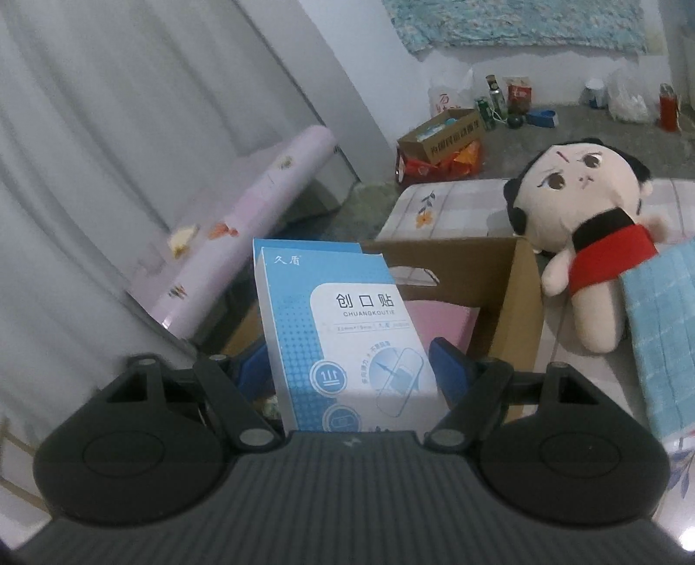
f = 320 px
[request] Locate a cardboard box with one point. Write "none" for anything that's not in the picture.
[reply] <521, 304>
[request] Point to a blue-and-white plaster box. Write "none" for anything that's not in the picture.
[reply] <342, 322>
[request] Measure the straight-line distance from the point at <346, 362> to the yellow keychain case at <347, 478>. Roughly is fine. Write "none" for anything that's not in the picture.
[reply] none
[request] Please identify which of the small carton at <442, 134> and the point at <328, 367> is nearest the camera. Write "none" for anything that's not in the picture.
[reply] the point at <328, 367>
